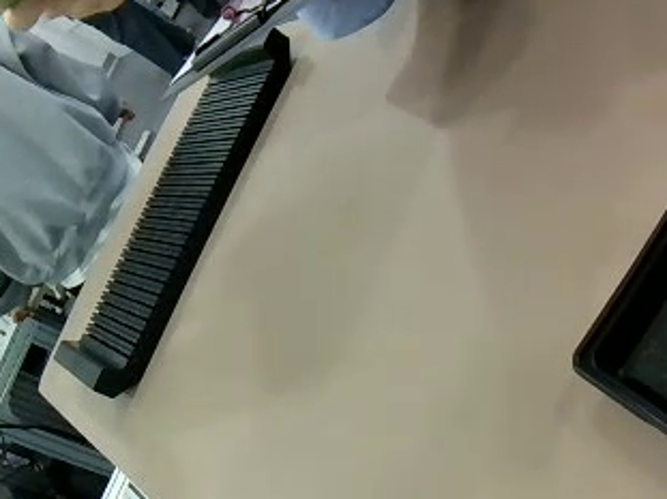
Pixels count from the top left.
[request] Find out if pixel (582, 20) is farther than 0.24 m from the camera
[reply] Yes.
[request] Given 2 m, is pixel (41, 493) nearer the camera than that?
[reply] No.
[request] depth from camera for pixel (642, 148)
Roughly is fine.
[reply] The depth at pixel (642, 148) is 0.48 m.
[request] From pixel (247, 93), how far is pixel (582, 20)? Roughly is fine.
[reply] The direct distance between pixel (247, 93) and pixel (582, 20) works out to 0.46 m.
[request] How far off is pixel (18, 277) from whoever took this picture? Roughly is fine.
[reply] The estimated depth of pixel (18, 277) from the camera is 1.61 m.
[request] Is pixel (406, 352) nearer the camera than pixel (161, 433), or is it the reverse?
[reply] Between pixel (406, 352) and pixel (161, 433), the one that comes first in depth is pixel (406, 352).
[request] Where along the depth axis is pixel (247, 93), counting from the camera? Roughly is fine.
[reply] The range from the camera to pixel (247, 93) is 0.93 m.
